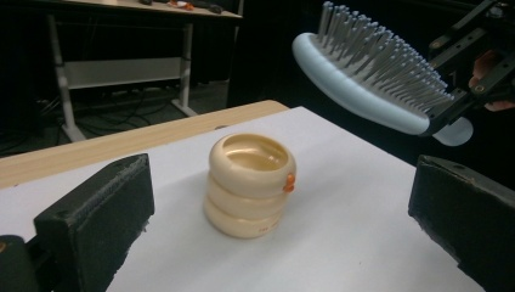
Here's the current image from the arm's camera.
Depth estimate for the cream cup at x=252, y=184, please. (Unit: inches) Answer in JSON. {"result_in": 10.7}
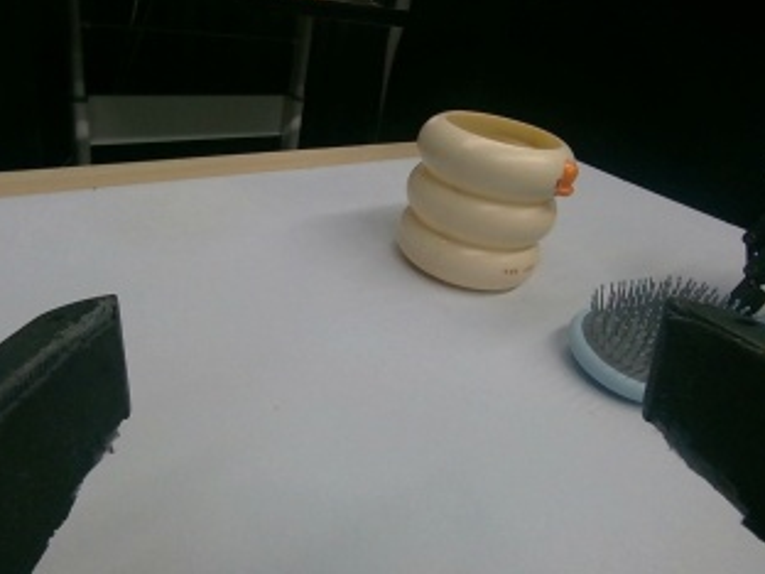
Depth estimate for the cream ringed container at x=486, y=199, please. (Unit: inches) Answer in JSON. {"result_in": 12.9}
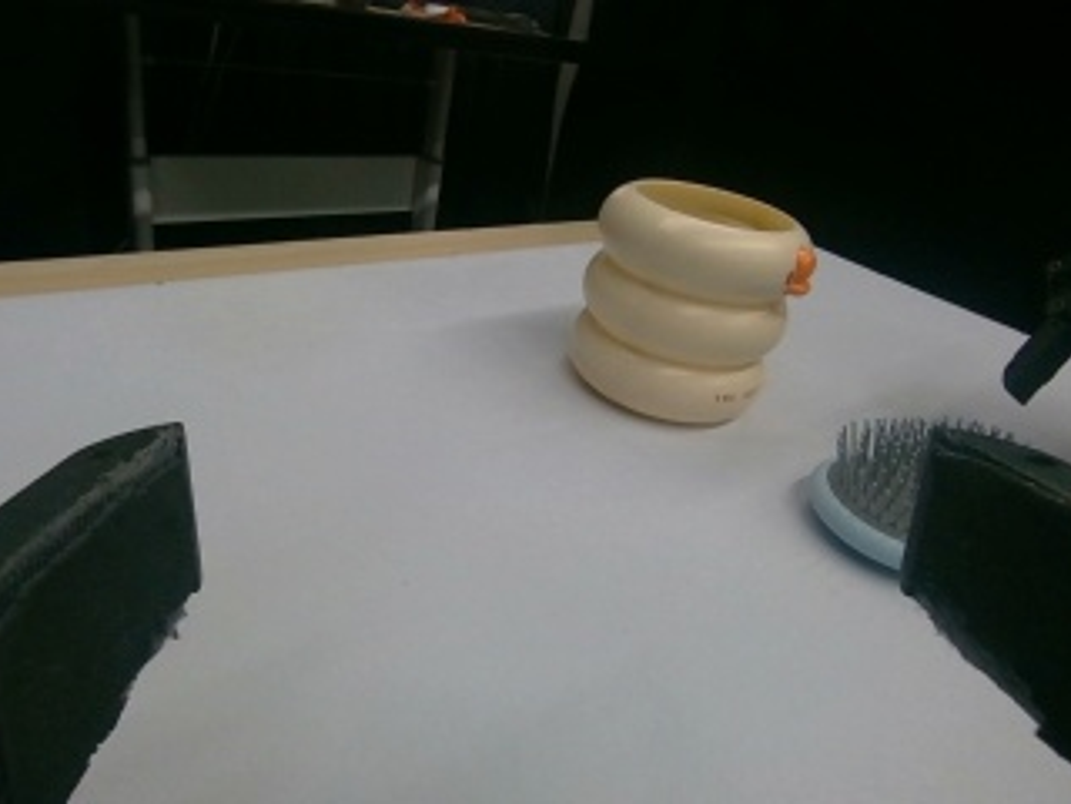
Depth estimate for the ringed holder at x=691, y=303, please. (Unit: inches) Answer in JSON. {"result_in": 13.0}
